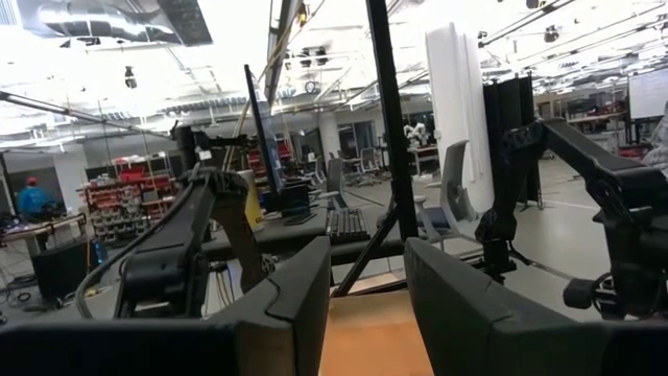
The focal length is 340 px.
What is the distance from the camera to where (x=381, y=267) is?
78.0cm

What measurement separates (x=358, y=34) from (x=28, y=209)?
14.376 feet

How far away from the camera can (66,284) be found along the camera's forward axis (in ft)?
10.29

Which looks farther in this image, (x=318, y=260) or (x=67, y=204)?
(x=67, y=204)

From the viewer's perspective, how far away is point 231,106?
15.073ft

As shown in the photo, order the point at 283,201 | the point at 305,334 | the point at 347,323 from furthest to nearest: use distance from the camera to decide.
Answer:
the point at 283,201 → the point at 347,323 → the point at 305,334

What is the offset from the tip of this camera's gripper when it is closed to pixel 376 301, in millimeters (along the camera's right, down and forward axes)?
(67, 196, 551)

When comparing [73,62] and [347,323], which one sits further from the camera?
[73,62]

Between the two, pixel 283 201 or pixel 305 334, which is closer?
pixel 305 334

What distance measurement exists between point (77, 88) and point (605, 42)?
6.58 metres

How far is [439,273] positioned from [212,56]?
4652 millimetres

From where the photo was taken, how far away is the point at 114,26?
118.23 inches

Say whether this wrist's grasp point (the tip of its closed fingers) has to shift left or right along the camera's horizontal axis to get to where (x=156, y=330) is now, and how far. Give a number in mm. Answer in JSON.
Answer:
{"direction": "left", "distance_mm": 30}

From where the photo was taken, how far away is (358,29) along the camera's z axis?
14.410 ft

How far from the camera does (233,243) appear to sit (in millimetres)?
686

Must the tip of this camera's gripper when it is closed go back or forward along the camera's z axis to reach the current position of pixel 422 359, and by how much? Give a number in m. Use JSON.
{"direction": "forward", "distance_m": 0.385}

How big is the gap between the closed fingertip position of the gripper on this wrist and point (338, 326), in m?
0.55

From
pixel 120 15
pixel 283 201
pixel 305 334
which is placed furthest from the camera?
pixel 120 15

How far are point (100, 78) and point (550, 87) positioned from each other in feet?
19.07

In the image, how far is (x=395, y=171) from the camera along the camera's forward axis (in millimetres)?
783

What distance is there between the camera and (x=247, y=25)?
370.8 cm

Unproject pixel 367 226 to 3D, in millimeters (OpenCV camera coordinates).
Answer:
(92, 104, 1012)

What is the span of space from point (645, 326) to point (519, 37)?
17.269 ft

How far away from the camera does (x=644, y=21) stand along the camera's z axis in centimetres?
401.1

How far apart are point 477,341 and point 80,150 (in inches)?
209.42

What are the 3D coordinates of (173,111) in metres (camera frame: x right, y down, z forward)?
(-2.168, -1.062, 4.469)

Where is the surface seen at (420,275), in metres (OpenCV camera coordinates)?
(0.022, 0.023, 0.091)
